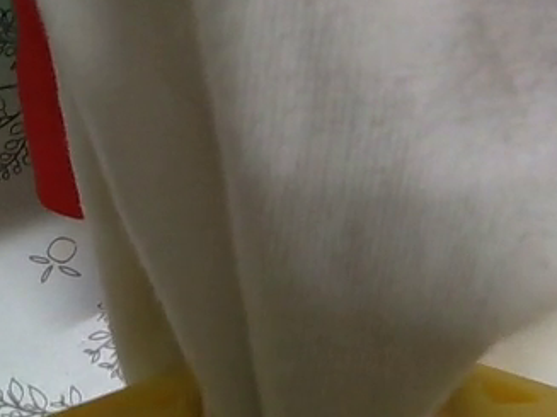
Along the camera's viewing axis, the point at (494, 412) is 7.4 cm out.
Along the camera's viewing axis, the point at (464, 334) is 8.5 cm out.
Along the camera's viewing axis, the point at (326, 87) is 7.8 cm out.
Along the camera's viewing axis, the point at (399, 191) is 8.1 cm out.
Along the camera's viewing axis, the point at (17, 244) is 14.1 cm out.
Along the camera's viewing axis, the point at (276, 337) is 7.9 cm out.
